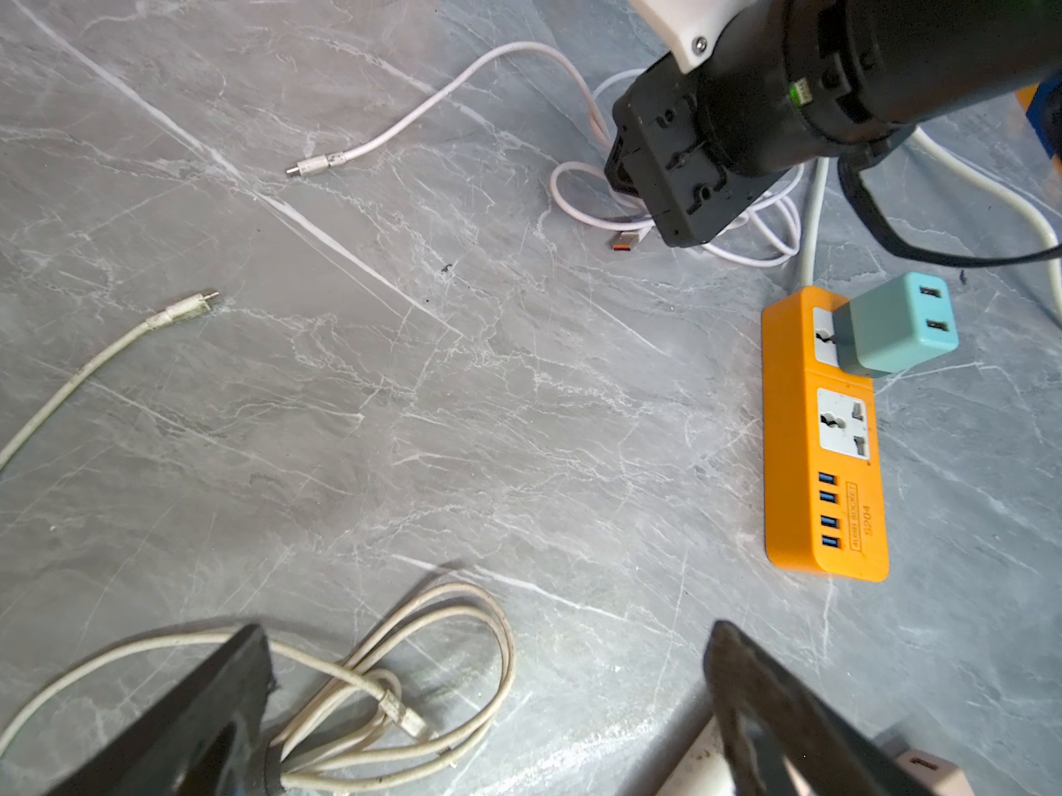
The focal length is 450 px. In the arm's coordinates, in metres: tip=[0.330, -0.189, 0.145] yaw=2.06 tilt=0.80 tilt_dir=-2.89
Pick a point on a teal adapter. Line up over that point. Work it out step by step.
Teal adapter: at (896, 325)
Spot straight below the gripper: (430, 591)
Offset right in the picture ~ 0.233 m
Offset up in the picture ~ 0.120 m
Picture right, in the arm's axes = (cos(yaw), sin(yaw)) = (cos(2.06), sin(2.06)) = (-0.470, 0.883)
Picture up, in the arm's axes = (-sin(yaw), cos(yaw)) = (-0.883, -0.470)
Move = offset right * picture right + offset up * picture up = 0.233 * (-0.470, 0.883) + 0.120 * (-0.883, -0.470) = (-0.215, 0.149) m
New position = tip + move = (0.330, -0.189) + (-0.215, 0.149) = (0.115, -0.040) m
Length of the move = sqrt((-0.215)**2 + 0.149**2) = 0.262 m
Lined up already (within 0.02 m)? 0.262 >= 0.02, so no
